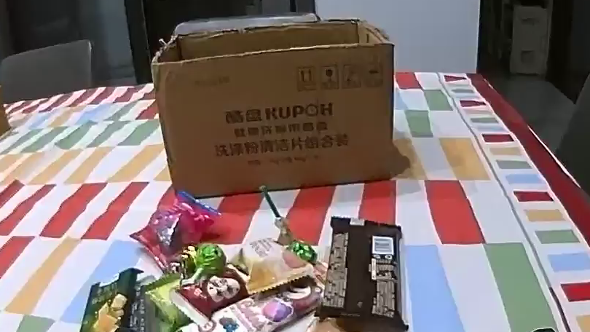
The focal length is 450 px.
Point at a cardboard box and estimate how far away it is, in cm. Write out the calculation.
Position in the image: (277, 105)
Edge pixels: (160, 119), (392, 96)
Apparent size = √((392 - 160)² + (119 - 96)²) = 233 px
Actual size ≈ 22.7 cm
Distance = focal length × actual size / apparent size = 450 × 22.7 / 233 = 43.8 cm
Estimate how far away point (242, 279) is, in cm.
33.0
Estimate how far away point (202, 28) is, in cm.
96.3
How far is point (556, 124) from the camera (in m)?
2.55
